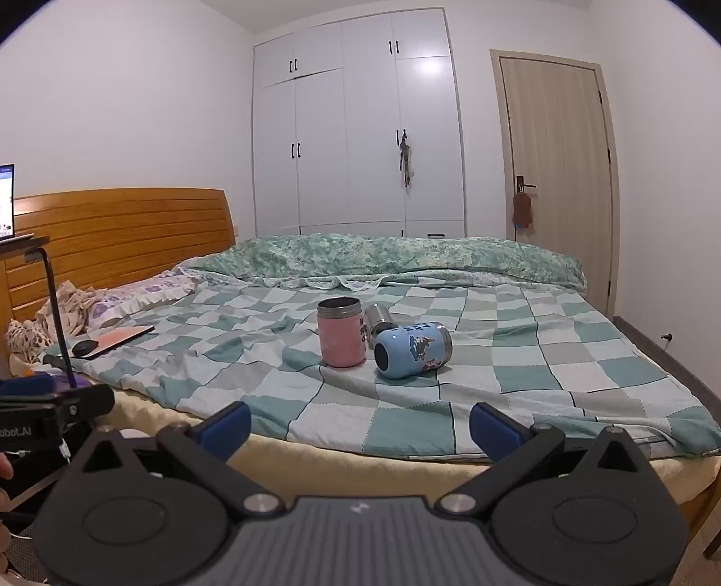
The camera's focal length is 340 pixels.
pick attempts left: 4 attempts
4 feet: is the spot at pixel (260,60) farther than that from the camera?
Yes.
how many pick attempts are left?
4 attempts
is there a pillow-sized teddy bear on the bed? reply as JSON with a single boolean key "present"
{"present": false}
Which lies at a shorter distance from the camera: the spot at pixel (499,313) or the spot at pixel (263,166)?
spot at pixel (499,313)
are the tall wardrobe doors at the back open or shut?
The wardrobe doors are shut.
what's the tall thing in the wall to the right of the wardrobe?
a wooden door
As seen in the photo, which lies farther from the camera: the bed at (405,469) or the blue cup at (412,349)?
blue cup
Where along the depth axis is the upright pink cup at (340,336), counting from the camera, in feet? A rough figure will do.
2
